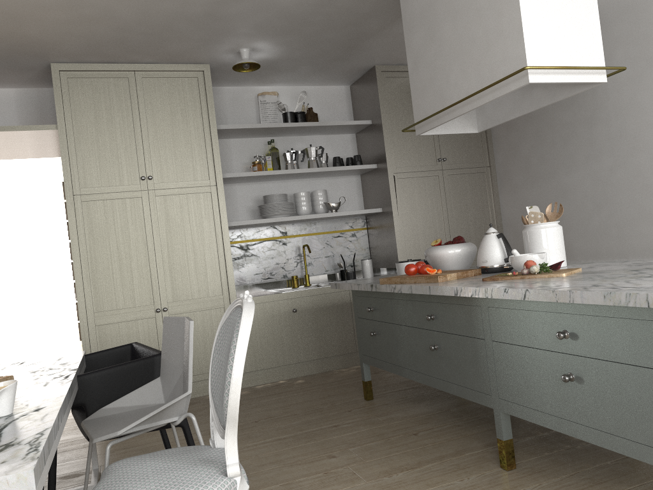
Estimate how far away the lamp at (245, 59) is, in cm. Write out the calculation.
Endpoints: (232, 66), (260, 66)
Physical size ≈ 19.4 cm
Size in the image = 260 - 232 = 28 px
Focal length ≈ 570 px
Depth = focal length · physical size / size in the image = 570 · 19.4 / 28 = 394.9 cm
